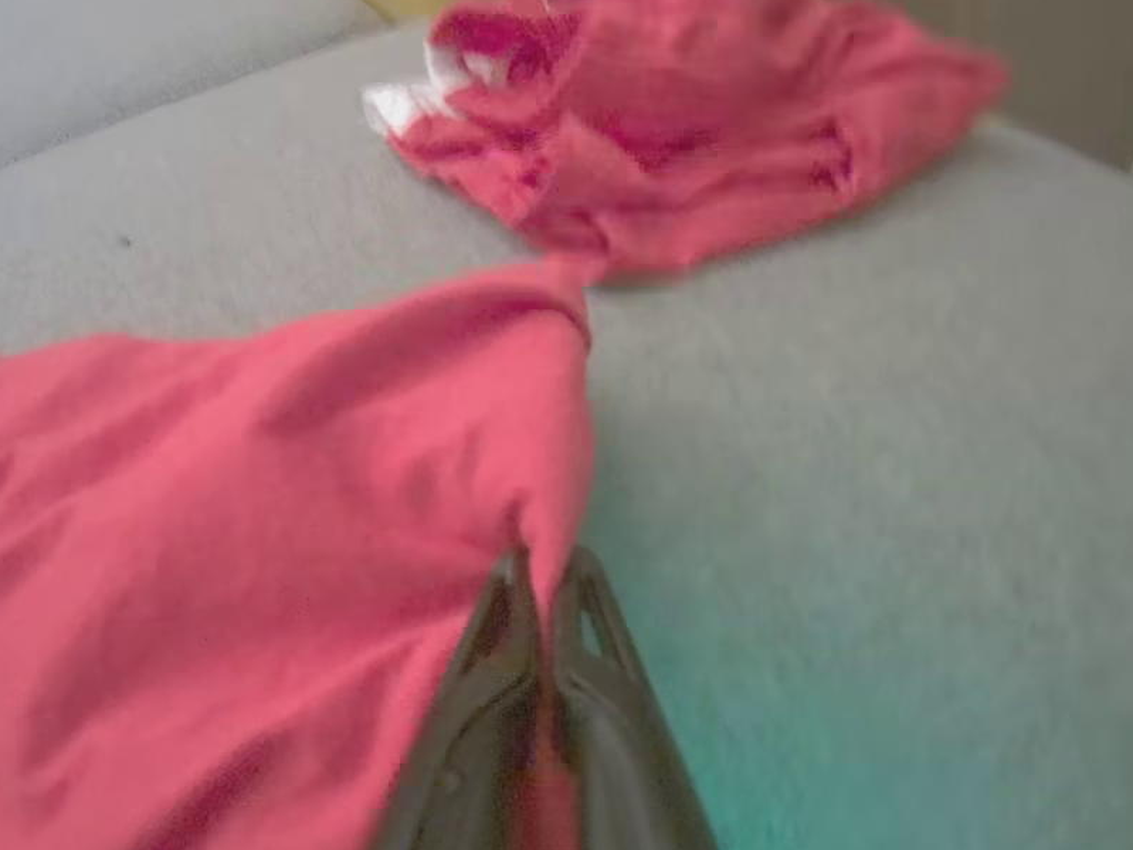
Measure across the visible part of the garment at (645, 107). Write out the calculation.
True size ≈ 20.1 cm
Edge pixels: (366, 107), (984, 107)
Apparent size = 984 - 366 = 618 px
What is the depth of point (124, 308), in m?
0.214
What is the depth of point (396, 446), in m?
0.136
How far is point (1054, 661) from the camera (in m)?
0.115
